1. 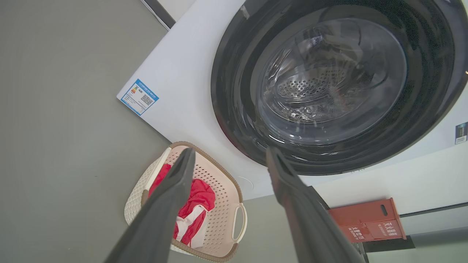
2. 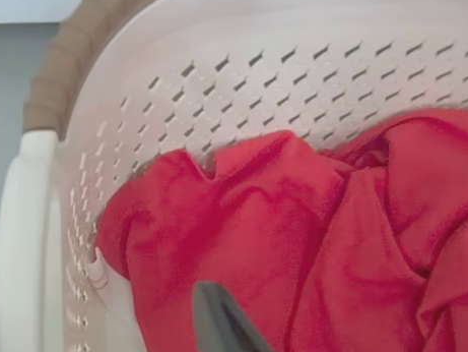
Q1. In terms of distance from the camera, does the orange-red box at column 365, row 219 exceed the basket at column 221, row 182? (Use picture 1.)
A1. yes

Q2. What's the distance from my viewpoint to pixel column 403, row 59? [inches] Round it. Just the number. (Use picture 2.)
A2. 9

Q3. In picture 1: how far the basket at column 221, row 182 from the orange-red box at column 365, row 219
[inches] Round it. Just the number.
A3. 58

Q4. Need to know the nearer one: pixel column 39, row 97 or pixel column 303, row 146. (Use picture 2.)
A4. pixel column 39, row 97

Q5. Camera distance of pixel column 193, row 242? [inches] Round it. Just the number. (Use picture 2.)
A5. 10

